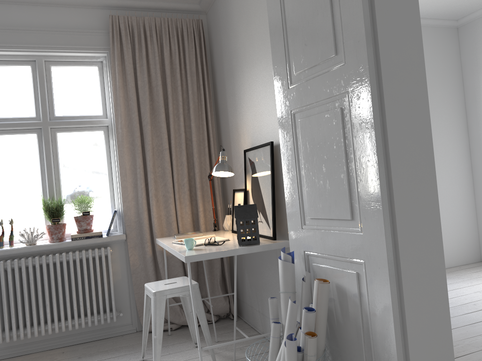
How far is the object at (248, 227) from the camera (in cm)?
251.6
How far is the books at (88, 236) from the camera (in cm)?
340.2
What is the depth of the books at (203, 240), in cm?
283.9
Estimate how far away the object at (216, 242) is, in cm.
261.9
